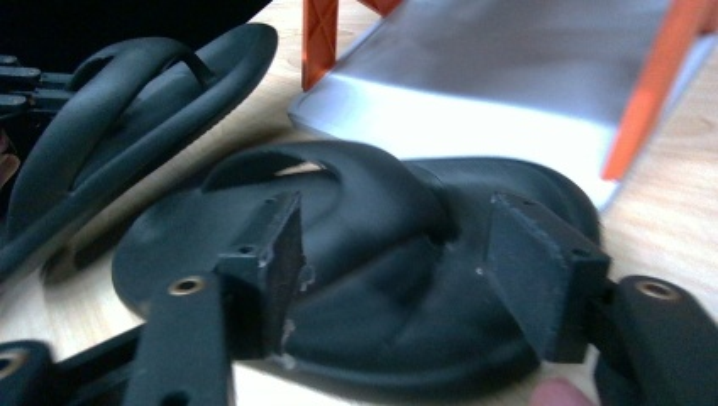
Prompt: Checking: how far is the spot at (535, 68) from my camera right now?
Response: 22.4 cm

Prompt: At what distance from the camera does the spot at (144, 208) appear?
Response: 31.7 cm

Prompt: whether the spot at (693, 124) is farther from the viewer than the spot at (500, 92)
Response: Nope

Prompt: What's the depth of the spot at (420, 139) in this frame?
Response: 22.6 cm

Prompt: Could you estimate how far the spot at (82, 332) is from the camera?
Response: 25.2 cm

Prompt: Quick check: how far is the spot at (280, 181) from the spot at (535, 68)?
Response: 16.9 cm

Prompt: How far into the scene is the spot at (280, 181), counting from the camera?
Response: 20.9 cm

